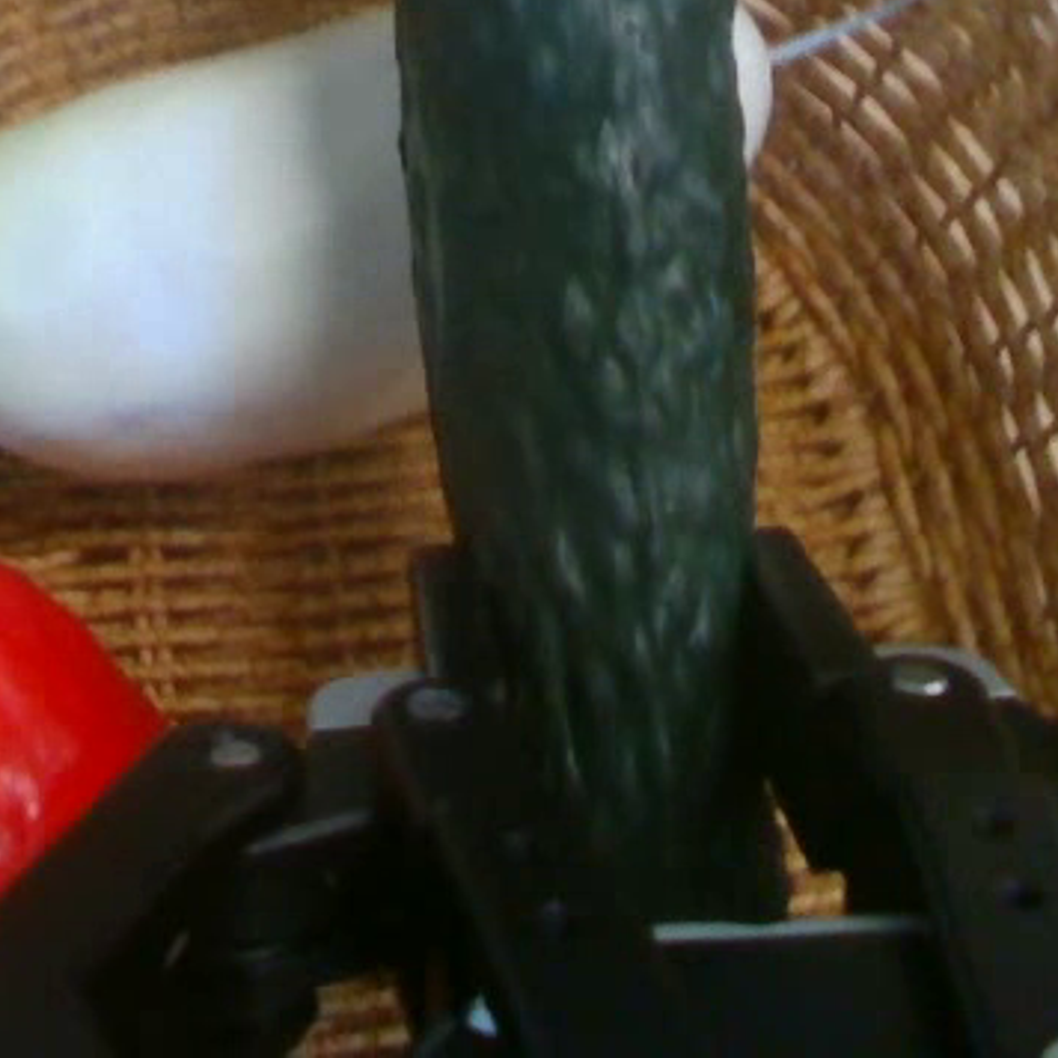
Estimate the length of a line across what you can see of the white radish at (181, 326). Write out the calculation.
True size ≈ 5.5 cm
Edges: (115, 86), (220, 467)
Apparent size = √((220 - 115)² + (467 - 86)²) = 395 px
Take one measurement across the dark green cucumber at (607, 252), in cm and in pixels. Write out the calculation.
True size ≈ 3.1 cm
Edges: (414, 262), (746, 245)
Apparent size = √((746 - 414)² + (262 - 245)²) = 332 px
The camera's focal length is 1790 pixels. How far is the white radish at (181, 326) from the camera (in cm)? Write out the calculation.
Depth = focal length × true size / apparent size = 1790 × 5.5 / 395 = 24.9 cm
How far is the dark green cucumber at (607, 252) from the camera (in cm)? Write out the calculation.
Depth = focal length × true size / apparent size = 1790 × 3.1 / 332 = 16.7 cm
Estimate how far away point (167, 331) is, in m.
0.238
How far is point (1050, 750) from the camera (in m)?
0.142
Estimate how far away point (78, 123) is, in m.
0.249
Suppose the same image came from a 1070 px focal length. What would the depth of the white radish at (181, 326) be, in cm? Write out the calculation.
Depth = focal length × true size / apparent size = 1070 × 5.5 / 395 = 14.9 cm
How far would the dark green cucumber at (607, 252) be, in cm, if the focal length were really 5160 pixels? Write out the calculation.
Depth = focal length × true size / apparent size = 5160 × 3.1 / 332 = 48.2 cm
